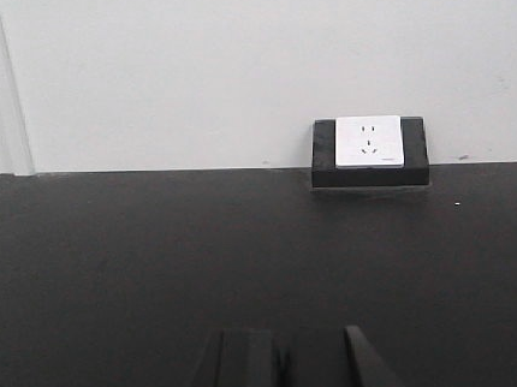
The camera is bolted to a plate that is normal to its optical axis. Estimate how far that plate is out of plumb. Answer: approximately 21 degrees
